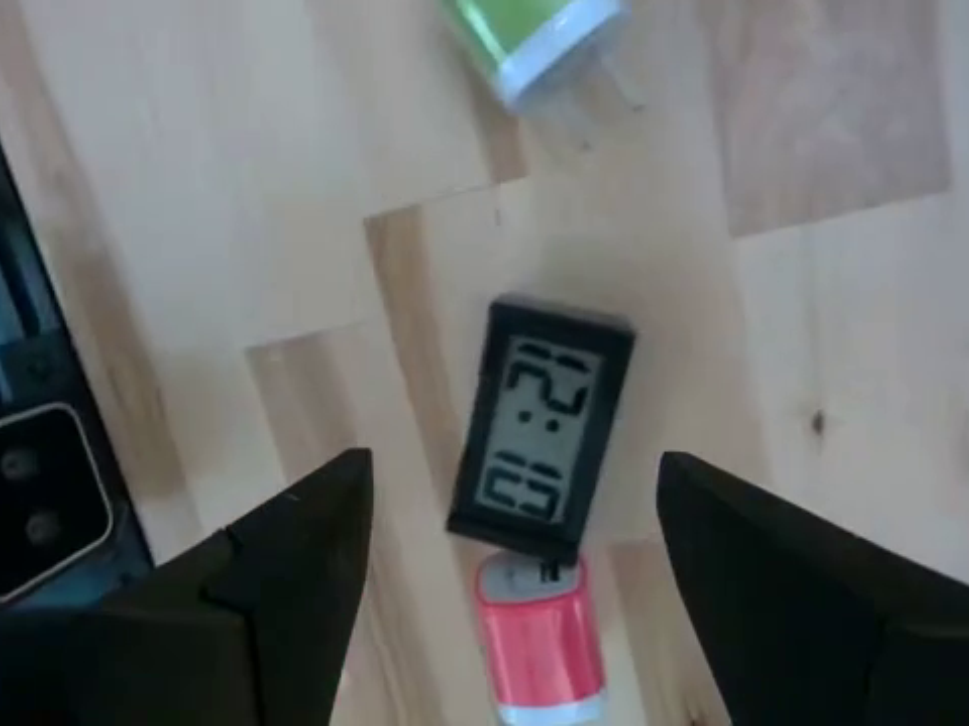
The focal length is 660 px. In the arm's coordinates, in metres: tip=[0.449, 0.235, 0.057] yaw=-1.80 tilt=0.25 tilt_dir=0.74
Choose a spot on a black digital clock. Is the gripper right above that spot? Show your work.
Black digital clock: at (540, 428)
Spot straight below the gripper: (544, 398)
Gap right in the picture ≈ 0.000 m
Gap up in the picture ≈ -0.008 m
Picture right, in the arm's axes = (cos(yaw), sin(yaw)) = (cos(-1.80), sin(-1.80)) = (-0.227, -0.974)
Picture up, in the arm's axes = (-sin(yaw), cos(yaw)) = (0.974, -0.227)
Move = gap right * picture right + gap up * picture up = 0.000 * (-0.227, -0.974) + (-0.008) * (0.974, -0.227) = (-0.008, 0.002) m
New position = tip + move = (0.449, 0.235) + (-0.008, 0.002) = (0.441, 0.237) m
Distance to move = sqrt((-0.008)^2 + 0.002^2) = 0.008 m
Lined up (within 0.02 m)? 0.008 < 0.02, so yes
